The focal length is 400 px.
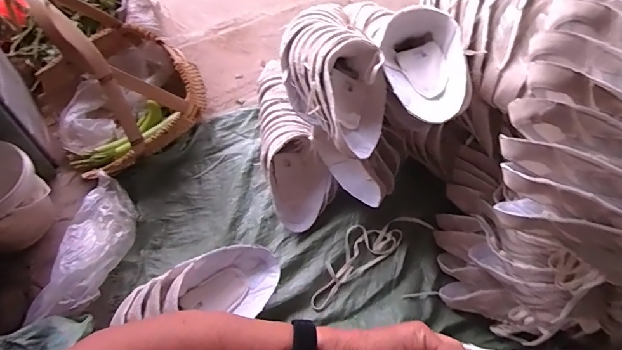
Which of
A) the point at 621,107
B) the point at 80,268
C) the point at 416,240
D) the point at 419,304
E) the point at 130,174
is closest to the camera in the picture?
the point at 621,107

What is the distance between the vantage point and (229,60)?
4.489 ft

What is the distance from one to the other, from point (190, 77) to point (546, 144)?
82.2 cm

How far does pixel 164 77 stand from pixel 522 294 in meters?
1.050

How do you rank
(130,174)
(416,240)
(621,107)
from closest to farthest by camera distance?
1. (621,107)
2. (416,240)
3. (130,174)

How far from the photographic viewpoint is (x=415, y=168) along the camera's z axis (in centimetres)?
103.0

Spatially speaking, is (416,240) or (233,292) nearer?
(233,292)

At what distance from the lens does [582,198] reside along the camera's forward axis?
54.6cm

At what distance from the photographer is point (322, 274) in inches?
35.29

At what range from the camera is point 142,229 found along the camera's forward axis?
0.917 meters

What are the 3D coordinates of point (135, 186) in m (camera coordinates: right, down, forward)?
(-0.466, 0.031, 1.061)

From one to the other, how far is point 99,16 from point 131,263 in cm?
79.3

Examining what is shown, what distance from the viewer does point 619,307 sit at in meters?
0.673

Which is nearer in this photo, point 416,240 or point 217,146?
point 416,240

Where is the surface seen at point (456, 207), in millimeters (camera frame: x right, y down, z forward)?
(349, 79, 961)

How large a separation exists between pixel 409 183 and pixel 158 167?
2.201ft

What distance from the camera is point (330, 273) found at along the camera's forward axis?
0.899m

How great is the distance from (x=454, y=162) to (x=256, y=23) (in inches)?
36.67

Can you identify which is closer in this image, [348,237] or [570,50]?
[570,50]

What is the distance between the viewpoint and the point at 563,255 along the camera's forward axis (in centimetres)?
67.1

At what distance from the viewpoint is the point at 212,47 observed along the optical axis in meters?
1.416

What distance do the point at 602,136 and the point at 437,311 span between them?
0.489 meters

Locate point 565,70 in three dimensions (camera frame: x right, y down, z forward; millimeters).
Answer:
(345, -142, 542)
